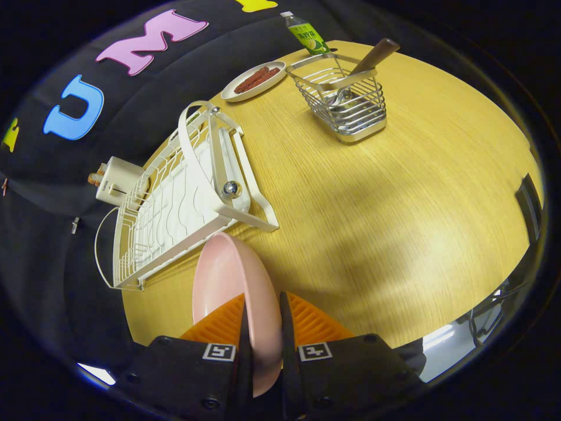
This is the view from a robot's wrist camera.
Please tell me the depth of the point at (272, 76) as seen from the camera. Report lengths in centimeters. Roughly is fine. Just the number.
36
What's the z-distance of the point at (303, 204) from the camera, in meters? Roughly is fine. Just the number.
0.23
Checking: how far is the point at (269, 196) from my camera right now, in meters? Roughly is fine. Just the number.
0.26
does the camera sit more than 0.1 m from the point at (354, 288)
Yes.
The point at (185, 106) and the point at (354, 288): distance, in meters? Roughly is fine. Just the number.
0.79
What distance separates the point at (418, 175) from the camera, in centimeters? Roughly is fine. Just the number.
17
